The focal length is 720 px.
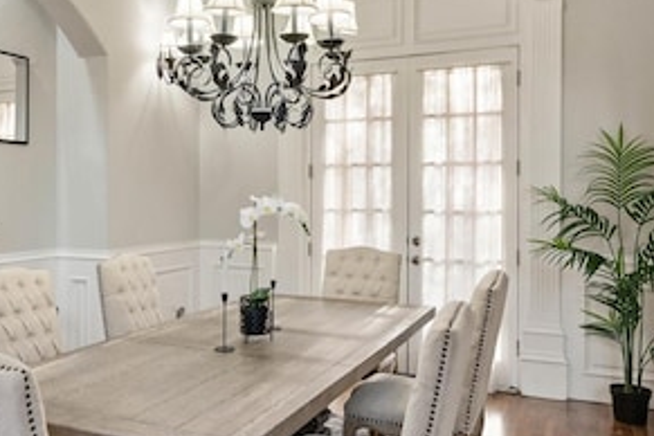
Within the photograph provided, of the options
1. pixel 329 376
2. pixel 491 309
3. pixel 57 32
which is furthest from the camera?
pixel 57 32

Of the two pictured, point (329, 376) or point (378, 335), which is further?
point (378, 335)

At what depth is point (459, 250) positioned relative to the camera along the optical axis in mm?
5212

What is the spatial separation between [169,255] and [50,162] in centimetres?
119

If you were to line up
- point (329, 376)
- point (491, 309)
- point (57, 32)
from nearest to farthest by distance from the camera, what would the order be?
point (329, 376) → point (491, 309) → point (57, 32)

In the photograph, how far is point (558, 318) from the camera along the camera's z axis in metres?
5.04

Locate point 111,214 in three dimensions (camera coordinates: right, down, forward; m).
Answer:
(-1.48, -0.02, 4.78)

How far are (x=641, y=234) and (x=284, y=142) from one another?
2.43m

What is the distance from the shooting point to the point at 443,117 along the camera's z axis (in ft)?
17.3

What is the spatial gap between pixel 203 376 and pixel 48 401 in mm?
543

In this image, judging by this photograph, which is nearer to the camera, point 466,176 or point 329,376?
point 329,376

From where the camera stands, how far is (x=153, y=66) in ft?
17.2

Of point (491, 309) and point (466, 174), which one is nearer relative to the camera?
point (491, 309)

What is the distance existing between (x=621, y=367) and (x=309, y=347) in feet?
9.25

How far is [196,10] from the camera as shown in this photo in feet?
10.2

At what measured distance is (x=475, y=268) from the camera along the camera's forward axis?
5183 mm

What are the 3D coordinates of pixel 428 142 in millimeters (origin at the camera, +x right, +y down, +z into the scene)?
(679, -532, 5296)

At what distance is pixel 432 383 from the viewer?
201 cm

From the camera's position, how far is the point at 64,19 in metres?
4.45

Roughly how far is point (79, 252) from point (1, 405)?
3.55 meters

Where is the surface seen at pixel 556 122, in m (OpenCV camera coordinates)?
(1.44, -0.62, 5.01)

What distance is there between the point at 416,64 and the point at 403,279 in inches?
60.5

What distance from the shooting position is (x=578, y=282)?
197 inches
